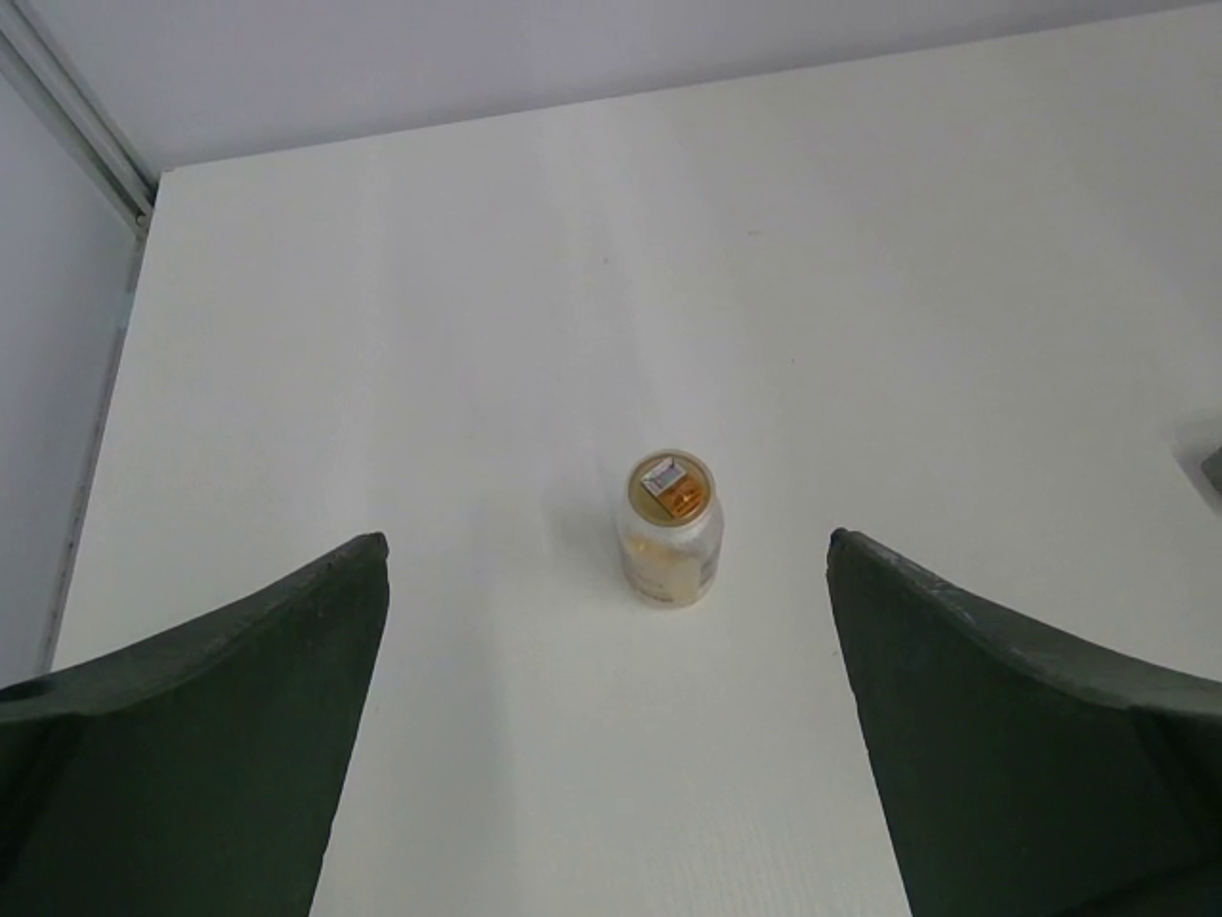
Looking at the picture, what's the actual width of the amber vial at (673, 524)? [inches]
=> About 1.9 inches.
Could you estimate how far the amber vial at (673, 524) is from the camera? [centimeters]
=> About 31.6 centimeters.
